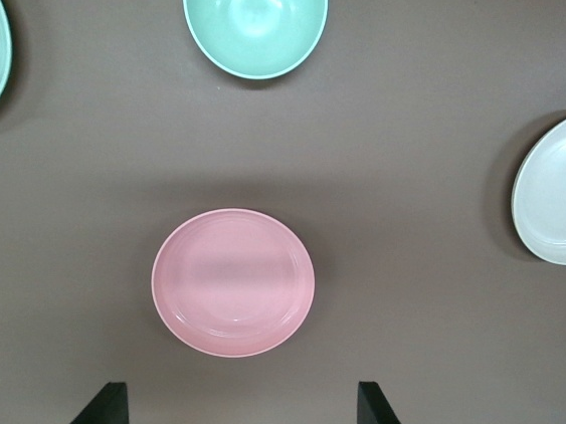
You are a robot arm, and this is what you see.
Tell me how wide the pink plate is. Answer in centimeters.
19.8 centimetres

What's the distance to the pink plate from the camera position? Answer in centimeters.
49.6 centimetres

